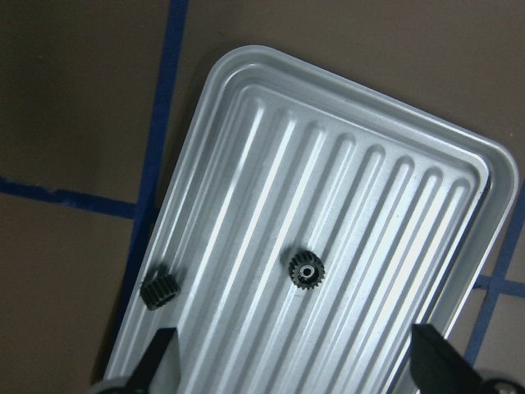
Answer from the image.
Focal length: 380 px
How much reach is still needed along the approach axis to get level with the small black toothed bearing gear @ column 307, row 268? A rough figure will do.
8 cm

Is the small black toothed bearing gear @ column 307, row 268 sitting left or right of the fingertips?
Right

